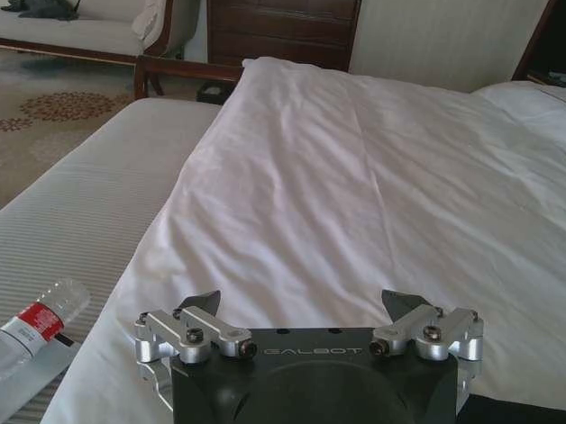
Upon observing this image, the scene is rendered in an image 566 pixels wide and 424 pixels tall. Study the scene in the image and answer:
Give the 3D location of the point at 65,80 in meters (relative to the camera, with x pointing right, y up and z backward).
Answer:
(-1.734, 1.049, -2.815)

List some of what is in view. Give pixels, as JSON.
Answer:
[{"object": "clear plastic bottle", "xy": [33, 324]}]

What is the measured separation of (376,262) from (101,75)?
3.232m

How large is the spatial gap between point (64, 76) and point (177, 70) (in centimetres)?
198.8

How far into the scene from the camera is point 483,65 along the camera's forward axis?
3.216m

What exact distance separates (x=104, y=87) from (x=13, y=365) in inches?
109.25

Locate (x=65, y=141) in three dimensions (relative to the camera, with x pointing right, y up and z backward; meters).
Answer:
(-1.248, 0.403, -2.025)

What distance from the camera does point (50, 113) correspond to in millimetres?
2302

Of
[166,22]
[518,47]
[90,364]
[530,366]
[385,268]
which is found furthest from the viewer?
[518,47]

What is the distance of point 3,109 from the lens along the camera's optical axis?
7.435 feet

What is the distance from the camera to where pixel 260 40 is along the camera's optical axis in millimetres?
2820

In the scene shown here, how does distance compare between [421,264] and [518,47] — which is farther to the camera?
[518,47]

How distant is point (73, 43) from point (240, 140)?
2556 mm

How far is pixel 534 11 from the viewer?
2960 mm

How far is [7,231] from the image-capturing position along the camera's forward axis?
75.5 centimetres

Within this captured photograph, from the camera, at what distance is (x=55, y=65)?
3101 millimetres

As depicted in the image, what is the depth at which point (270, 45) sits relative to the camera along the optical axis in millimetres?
2837

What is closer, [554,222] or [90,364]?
[90,364]
